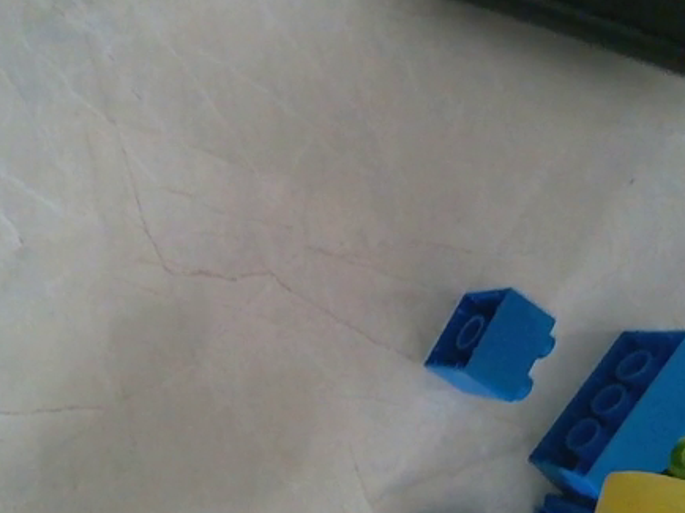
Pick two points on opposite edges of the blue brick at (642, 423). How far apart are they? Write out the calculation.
Physical span ≈ 3.6 cm
Edge pixels: (585, 381), (673, 446)
Span in the image = √((673 − 585)² + (446 − 381)²) = 109 px
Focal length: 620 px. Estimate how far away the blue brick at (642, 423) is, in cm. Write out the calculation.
Depth = focal length × physical span ÷ span in the image = 620 × 3.6 ÷ 109 = 20.5 cm
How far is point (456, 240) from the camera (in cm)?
22.8
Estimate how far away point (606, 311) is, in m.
0.24
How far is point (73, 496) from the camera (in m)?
0.20
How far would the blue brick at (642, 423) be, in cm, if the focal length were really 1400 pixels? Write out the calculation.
Depth = focal length × physical span ÷ span in the image = 1400 × 3.6 ÷ 109 = 46.2 cm
